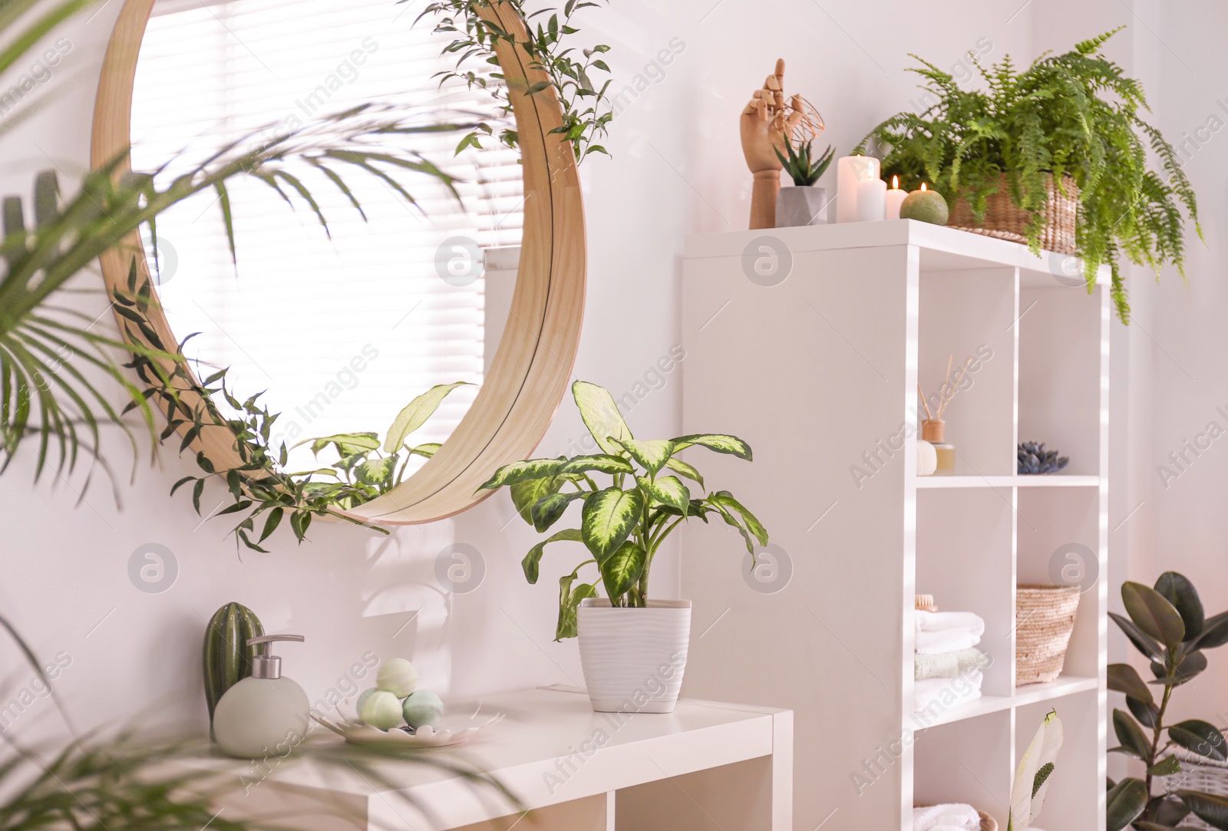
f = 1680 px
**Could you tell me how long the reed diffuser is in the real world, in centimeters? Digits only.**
21

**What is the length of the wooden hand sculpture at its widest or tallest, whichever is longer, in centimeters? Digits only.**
28

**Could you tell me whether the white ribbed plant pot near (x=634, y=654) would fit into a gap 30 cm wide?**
yes

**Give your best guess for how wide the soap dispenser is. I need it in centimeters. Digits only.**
11

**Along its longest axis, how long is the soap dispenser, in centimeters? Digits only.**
15

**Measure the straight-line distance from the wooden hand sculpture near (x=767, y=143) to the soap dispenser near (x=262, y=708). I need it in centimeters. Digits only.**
136

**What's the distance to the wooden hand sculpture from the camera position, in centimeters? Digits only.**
285

